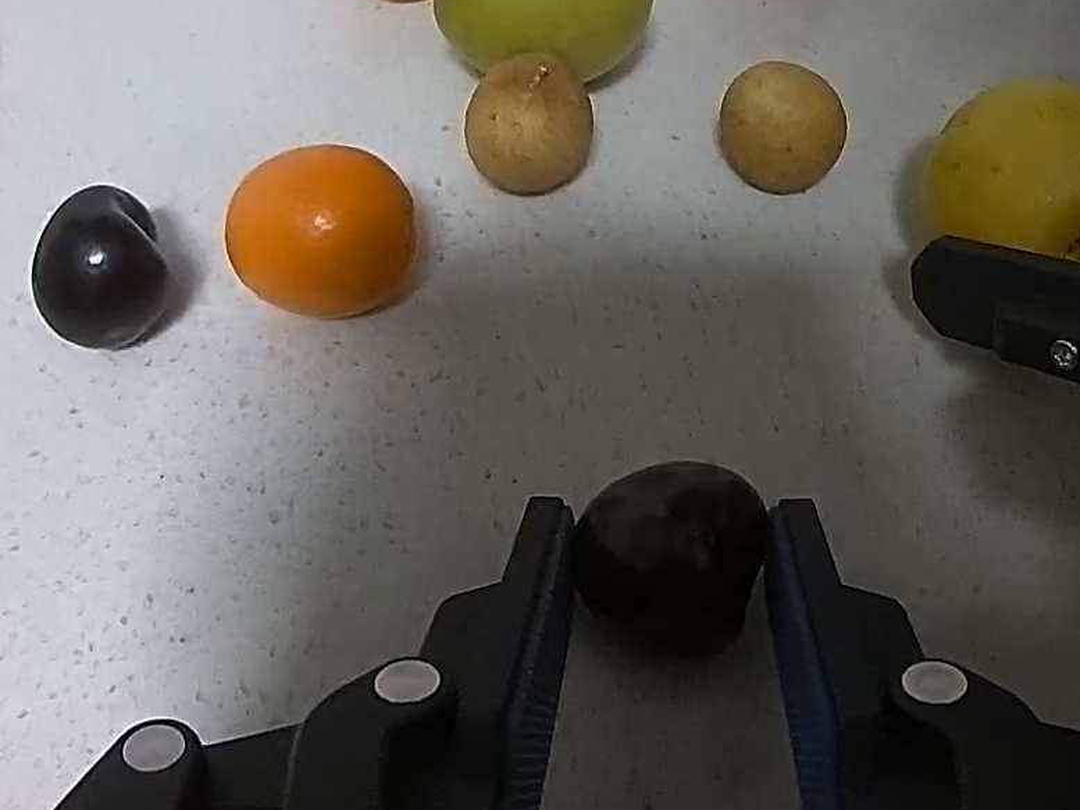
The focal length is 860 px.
depth of the small dark fruit at pixel (666, 556)
Report lengths in centimeters. Roughly is fine.

11

Depth to the yellow fruit at pixel (1037, 168), please. Report lengths in centimeters. Roughly is fine.

14

Compute the depth of the orange at pixel (318, 231) in camera coordinates. Report lengths in centimeters. Roughly is fine.

13

Could you tell me whether the small dark fruit at pixel (666, 556) would fit into a gap 5 cm wide?

Yes

